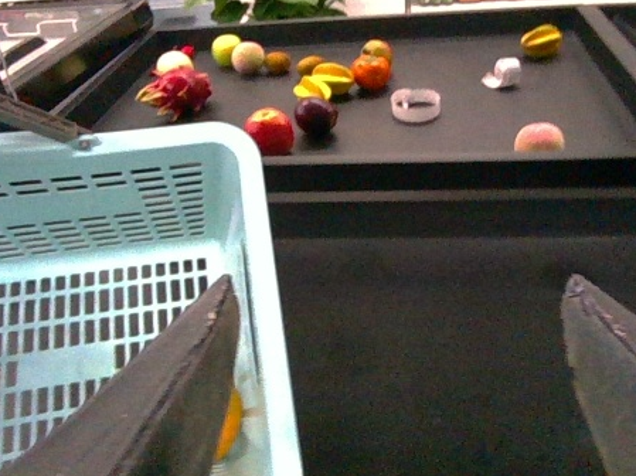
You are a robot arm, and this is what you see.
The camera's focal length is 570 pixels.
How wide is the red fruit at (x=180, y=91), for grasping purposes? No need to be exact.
9 centimetres.
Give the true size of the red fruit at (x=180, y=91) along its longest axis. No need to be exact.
13 centimetres.
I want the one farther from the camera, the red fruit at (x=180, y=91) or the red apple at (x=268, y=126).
The red fruit.
